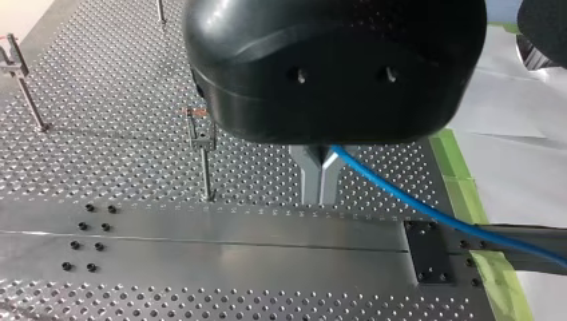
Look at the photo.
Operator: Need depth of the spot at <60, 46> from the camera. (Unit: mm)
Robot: Somewhere near 819 millimetres.
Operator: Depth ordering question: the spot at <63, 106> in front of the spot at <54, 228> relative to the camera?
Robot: nope
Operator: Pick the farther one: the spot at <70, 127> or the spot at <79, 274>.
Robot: The spot at <70, 127> is more distant.
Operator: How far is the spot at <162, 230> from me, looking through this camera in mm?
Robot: I'd estimate 556 millimetres.
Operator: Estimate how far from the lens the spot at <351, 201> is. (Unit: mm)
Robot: Its depth is about 622 millimetres.
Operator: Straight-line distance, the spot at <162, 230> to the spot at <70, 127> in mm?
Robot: 266 millimetres or so.
